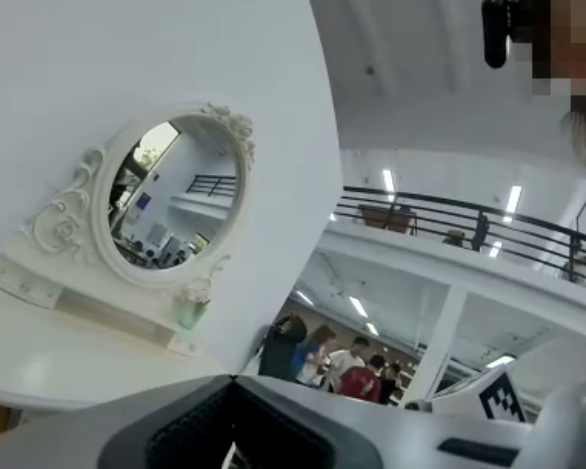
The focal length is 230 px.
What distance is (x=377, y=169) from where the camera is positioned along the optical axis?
504.2 cm

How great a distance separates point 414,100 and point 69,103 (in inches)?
186.05

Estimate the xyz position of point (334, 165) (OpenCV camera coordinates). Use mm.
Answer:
(267, -436, 1476)

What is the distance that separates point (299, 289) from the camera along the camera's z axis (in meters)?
5.62

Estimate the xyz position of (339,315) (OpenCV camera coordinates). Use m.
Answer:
(1.210, 2.025, 5.695)

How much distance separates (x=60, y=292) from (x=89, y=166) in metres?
0.34

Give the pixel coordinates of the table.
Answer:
[14,343]

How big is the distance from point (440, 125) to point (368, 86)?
4.637 ft

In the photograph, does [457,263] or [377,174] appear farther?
[377,174]

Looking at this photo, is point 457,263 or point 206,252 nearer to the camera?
point 206,252

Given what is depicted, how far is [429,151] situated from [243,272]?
4.34 meters

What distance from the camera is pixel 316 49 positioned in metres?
1.14

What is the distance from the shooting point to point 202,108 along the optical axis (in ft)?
2.20

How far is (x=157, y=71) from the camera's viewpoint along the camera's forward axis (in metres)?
0.56

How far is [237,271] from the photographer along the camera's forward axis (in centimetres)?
95.8

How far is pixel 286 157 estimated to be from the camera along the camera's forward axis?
1080mm

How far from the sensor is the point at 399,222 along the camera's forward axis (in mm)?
3390

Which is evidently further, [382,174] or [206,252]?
[382,174]
